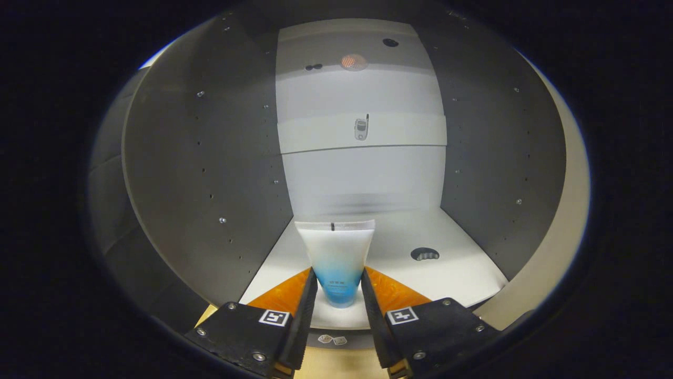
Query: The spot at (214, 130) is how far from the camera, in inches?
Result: Close to 5.6 inches.
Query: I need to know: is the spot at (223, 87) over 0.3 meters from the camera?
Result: no
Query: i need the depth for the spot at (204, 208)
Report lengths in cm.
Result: Looks like 13.5 centimeters.
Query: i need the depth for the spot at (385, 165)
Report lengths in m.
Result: 0.314 meters, roughly.
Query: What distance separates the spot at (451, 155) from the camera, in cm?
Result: 27.0 centimeters.
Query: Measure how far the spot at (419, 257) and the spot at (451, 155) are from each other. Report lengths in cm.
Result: Best guess: 22.1 centimeters.
